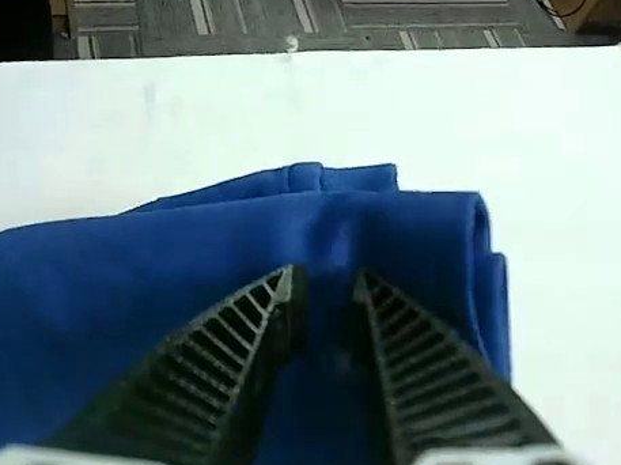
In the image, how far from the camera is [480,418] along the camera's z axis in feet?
0.291

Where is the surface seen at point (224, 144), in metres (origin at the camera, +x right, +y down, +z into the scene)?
(-0.040, -0.041, 0.287)

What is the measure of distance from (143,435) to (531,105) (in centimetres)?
31.3

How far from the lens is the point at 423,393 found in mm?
94

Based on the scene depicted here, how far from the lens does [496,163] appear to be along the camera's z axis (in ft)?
1.037

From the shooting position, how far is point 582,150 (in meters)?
0.334

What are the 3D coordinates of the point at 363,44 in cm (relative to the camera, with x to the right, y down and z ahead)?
(12.2, -43.4, 138.8)

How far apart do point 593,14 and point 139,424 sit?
171.3 cm

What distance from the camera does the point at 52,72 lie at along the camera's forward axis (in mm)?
285

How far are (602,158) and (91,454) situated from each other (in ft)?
1.064

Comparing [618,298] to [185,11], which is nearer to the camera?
[618,298]

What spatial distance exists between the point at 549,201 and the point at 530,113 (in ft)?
0.193

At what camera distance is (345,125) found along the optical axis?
30.7cm

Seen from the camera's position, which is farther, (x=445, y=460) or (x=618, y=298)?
(x=618, y=298)

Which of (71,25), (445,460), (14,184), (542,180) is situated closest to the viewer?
(445,460)

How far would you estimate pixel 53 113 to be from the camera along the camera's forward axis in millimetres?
276

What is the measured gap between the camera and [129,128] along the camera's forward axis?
281mm
